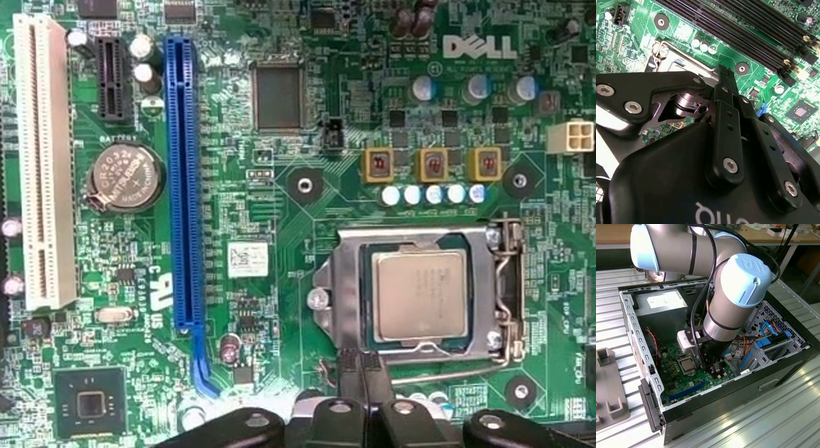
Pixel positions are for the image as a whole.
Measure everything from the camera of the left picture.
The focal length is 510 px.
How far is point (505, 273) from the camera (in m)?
0.18
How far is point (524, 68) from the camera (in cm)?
17.7
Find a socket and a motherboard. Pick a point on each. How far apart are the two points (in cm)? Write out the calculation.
Socket: at (496, 282), depth ≈ 17.6 cm
Motherboard: at (315, 152), depth ≈ 17.0 cm
Difference in the image plane ≈ 7.7 cm
Depth difference = 17.6 − 17.0 = 0.6 cm
Straight-line distance = √(difference in the image plane² + depth difference²) = √(7.7² + 0.6²) = 7.7 cm
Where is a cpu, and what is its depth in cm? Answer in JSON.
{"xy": [417, 294], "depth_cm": 16.9}
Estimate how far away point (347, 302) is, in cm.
16.8
